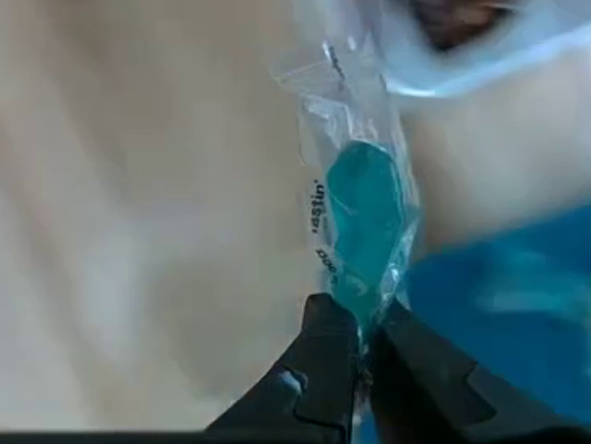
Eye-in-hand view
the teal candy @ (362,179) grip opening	1.2 centimetres.
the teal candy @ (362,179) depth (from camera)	10.5 centimetres.
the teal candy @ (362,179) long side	3.5 centimetres.
